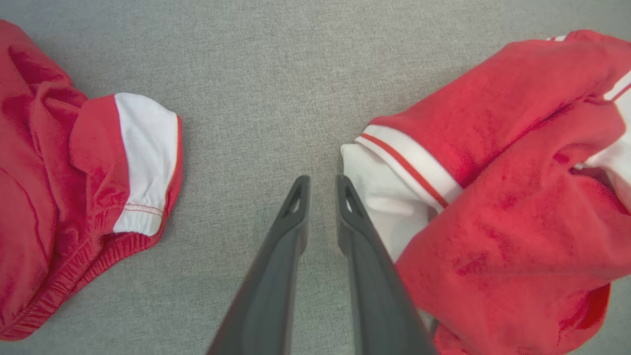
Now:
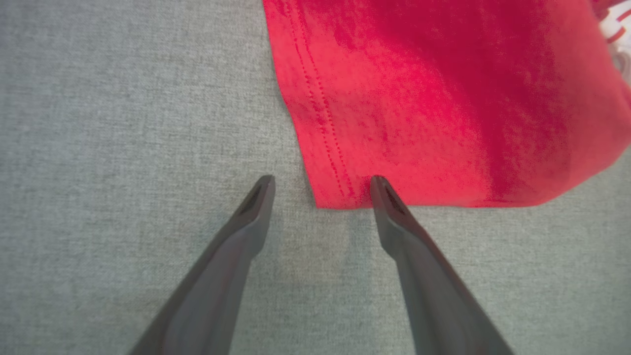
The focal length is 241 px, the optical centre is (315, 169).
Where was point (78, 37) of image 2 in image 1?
[189, 296]
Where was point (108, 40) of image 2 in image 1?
[209, 294]
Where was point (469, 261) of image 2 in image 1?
out of view
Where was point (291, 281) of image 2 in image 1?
out of view
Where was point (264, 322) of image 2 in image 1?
out of view
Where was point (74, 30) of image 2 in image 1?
[185, 292]
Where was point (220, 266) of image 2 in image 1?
on the gripper
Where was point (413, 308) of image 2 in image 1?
on the gripper
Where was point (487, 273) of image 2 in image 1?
out of view
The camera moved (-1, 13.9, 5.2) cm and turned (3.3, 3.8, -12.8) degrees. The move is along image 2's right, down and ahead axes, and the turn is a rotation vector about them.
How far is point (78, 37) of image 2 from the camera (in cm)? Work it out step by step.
Match in image 1: (189, 296)
Lens distortion: too large to triangulate
Depth ≈ 10.5 cm
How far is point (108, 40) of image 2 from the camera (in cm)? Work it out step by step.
Match in image 1: (209, 294)
Lens distortion: too large to triangulate
Depth ≈ 10.7 cm
